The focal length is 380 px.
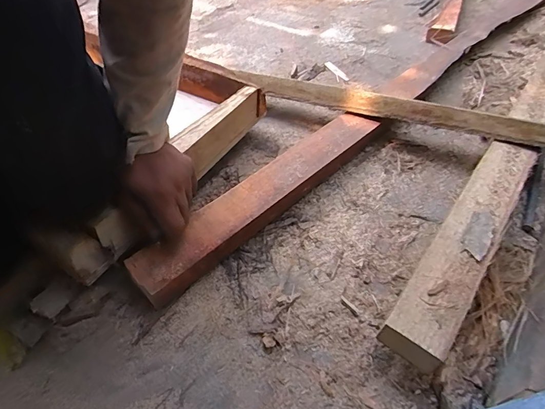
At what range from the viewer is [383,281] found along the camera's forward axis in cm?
49.0

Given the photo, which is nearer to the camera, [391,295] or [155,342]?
[155,342]

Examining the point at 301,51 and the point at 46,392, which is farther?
the point at 301,51

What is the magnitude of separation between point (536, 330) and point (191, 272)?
35.6cm

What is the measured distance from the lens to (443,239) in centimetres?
45.5

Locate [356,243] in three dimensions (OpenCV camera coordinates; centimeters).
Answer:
(11.1, 5.2, 52.4)

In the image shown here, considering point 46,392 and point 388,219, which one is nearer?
point 46,392

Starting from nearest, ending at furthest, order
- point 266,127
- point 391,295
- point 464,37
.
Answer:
point 391,295 < point 266,127 < point 464,37

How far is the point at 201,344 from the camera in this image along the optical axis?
16.73 inches

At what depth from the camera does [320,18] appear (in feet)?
3.440

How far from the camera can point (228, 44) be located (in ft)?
3.077

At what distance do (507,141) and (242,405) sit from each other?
51.8cm

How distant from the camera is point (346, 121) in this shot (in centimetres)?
64.9

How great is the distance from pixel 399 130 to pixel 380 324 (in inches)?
15.25

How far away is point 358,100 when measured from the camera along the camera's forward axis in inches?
25.20

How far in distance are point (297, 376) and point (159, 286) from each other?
0.580 ft

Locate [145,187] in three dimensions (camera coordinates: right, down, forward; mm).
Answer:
(-138, -19, 405)

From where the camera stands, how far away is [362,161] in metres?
0.647

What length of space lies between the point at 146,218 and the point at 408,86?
57.1 centimetres

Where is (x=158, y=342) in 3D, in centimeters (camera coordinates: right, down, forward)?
(-12.9, 15.4, 42.3)

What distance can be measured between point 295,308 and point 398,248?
0.170 metres

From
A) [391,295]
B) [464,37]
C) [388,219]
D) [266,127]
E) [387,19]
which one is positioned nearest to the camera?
[391,295]

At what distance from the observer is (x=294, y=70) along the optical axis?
840mm
